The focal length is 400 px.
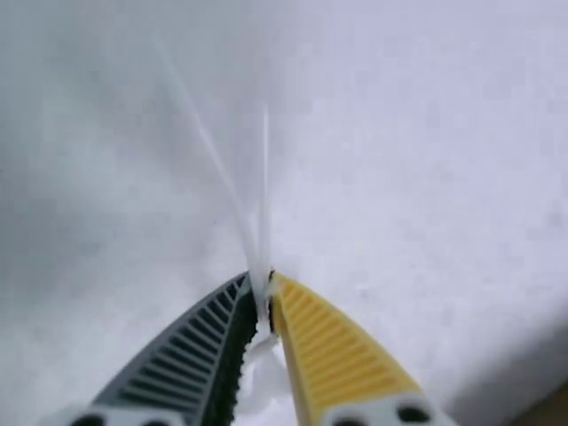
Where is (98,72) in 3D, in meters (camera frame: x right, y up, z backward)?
(-0.059, 0.044, -0.126)

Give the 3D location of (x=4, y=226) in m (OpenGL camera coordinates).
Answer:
(-0.101, -0.005, -0.145)

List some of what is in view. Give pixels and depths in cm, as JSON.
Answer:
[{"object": "white worktop", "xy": [427, 160], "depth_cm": 13.9}]

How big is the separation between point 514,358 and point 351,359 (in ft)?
0.38

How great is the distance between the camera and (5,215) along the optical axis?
0.14 m

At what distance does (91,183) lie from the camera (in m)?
0.14

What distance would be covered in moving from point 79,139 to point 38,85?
20 millimetres

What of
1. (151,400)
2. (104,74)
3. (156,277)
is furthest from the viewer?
(156,277)

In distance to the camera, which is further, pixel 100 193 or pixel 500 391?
pixel 500 391

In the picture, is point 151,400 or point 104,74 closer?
point 151,400

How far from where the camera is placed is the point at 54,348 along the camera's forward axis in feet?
0.54

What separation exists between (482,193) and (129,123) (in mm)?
125

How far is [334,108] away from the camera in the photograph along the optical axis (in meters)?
0.13

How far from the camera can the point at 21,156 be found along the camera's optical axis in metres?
0.14

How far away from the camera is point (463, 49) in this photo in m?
0.13

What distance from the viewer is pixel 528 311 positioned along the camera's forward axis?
16.3 cm

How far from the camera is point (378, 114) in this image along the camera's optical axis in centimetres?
13.3

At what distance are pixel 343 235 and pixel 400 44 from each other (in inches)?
2.63
